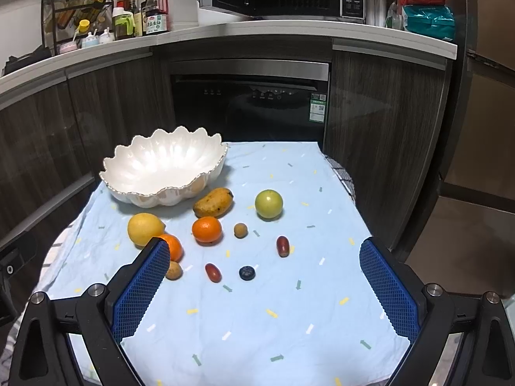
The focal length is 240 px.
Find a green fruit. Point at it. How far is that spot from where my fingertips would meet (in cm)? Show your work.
Where the fingertips would meet: at (265, 236), depth ~ 12.9 cm
Green fruit: at (268, 203), depth ~ 39.1 cm
Ahead = object depth - fingertip depth = 39.1 - 12.9 = 26.2 cm
Right of the fingertips ~ 0.7 cm
Down from the fingertips ~ 1.6 cm
Total distance = sqrt(ahead**2 + right**2 + down**2) = sqrt(26.2**2 + 0.7**2 + 1.6**2) = 26.3 cm
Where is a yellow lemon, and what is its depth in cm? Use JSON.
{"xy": [144, 225], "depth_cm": 32.9}
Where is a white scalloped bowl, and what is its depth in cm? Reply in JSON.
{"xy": [162, 169], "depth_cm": 54.7}
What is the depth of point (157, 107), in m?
0.86
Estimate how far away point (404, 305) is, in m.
0.06
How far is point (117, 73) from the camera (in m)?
0.64
